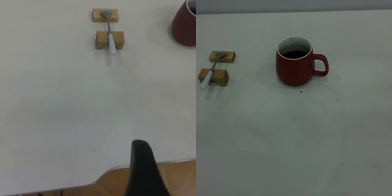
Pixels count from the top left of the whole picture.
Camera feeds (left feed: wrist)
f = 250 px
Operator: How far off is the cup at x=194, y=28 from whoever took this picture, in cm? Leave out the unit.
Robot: 54.6
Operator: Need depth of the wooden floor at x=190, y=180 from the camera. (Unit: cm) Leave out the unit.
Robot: 138.5
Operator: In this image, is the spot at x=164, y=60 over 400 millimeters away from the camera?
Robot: Yep
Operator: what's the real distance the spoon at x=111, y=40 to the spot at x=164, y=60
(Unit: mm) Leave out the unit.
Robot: 133
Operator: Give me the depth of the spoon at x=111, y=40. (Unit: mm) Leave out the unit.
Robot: 539
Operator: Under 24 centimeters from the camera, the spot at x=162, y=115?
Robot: Nope
